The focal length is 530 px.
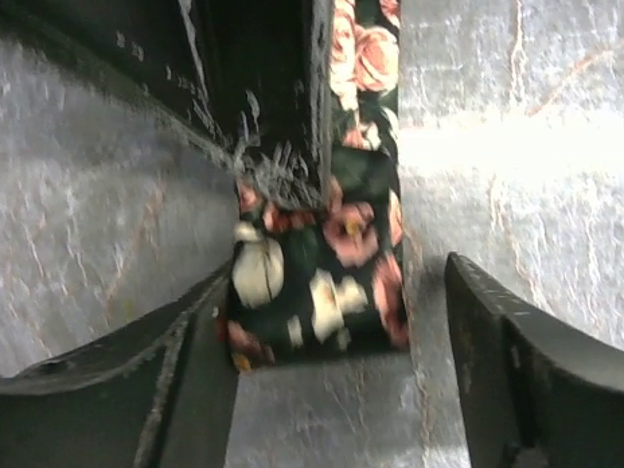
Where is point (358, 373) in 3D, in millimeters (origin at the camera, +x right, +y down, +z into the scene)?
(14, 40, 156)

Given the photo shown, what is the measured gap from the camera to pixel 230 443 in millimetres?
158

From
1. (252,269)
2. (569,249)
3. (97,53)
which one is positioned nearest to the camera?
(97,53)

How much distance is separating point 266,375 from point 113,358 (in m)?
0.078

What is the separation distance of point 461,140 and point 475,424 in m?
0.079

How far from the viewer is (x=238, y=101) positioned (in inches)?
4.32

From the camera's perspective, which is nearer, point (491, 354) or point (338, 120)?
point (491, 354)

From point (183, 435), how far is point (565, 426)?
6.5 cm

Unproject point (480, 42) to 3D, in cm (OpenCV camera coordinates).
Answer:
(5.1, -5.8, 15.2)

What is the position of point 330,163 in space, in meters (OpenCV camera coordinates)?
(0.005, -0.017, 0.128)

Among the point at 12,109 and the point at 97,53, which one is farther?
the point at 12,109

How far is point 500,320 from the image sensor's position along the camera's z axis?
9.7 cm

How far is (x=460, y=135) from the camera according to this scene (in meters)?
0.153

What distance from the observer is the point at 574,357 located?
0.078 m

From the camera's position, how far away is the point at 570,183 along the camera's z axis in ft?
0.497

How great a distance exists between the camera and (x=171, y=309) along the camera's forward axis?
0.352 feet

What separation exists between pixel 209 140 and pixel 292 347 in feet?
0.163

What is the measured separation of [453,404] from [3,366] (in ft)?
0.430

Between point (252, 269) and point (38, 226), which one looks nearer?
point (252, 269)

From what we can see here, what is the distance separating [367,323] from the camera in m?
0.119

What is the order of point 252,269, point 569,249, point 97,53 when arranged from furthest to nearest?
point 569,249
point 252,269
point 97,53

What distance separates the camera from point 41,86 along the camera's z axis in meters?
0.160
